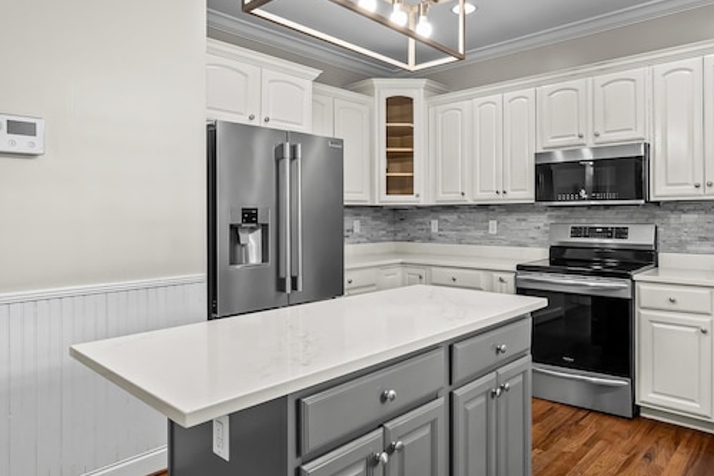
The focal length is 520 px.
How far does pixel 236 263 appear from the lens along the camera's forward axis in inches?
116

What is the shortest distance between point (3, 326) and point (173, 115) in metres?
1.18

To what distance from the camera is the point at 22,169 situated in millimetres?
2188

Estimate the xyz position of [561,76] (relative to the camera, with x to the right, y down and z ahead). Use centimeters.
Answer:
(146, -115, 360)

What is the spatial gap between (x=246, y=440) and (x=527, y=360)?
4.09 feet

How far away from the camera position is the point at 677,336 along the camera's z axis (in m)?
2.91

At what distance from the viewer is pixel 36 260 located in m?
2.24

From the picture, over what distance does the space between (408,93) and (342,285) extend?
74.9 inches

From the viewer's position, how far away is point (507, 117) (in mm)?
3911

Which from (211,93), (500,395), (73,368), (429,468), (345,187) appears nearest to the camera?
(429,468)

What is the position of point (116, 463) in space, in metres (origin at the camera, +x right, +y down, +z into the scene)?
(-1.10, 1.04, 2.51)

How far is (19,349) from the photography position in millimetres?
2215

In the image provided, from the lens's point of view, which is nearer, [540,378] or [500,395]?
[500,395]

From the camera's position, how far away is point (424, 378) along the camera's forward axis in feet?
5.29

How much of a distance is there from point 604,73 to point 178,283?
2.98 m

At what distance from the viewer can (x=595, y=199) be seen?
3.44 meters

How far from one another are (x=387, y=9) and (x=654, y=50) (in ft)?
6.14

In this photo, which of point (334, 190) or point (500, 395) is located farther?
point (334, 190)

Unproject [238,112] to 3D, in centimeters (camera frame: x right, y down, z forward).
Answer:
(-73, -78, 325)

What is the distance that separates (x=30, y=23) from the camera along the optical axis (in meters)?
2.19

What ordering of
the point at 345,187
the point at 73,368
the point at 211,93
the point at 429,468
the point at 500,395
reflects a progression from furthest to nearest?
the point at 345,187
the point at 211,93
the point at 73,368
the point at 500,395
the point at 429,468

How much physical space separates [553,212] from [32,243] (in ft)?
11.1

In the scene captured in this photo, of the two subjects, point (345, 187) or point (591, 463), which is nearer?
point (591, 463)
